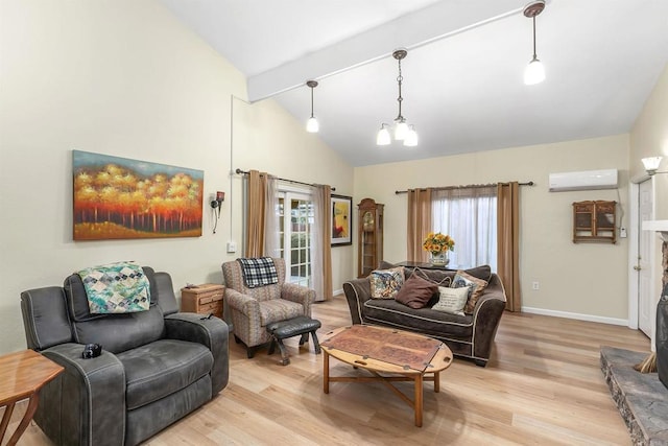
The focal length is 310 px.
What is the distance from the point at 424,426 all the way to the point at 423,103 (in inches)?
141

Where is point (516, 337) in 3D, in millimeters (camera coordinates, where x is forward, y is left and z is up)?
(3717, -2194, -1383)

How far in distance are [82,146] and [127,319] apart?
60.6 inches

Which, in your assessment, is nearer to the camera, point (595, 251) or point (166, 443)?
point (166, 443)

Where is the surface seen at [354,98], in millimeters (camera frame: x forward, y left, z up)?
(4184, -276, 1684)

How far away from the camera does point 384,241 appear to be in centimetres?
603

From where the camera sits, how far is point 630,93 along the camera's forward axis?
3455 mm

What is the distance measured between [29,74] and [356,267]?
205 inches

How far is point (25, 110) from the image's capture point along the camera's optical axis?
2.36 meters

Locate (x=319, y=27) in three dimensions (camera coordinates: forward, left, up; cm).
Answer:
(311, 14, 196)

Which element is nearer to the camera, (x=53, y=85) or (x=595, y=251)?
(x=53, y=85)

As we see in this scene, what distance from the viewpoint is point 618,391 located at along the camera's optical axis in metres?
2.25

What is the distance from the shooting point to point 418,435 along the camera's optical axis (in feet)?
6.61

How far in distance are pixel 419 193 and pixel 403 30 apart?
10.1 feet

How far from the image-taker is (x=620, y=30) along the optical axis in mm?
2754

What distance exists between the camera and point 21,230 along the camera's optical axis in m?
2.36

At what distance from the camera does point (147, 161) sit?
3092mm

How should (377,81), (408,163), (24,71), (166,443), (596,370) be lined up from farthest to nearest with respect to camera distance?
(408,163), (377,81), (596,370), (24,71), (166,443)

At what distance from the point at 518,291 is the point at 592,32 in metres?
3.41

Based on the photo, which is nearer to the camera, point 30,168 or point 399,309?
point 30,168

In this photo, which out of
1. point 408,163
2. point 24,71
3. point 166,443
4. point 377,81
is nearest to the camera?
point 166,443

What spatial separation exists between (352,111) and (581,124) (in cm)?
306

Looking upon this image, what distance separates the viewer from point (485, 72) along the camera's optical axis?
3402 mm
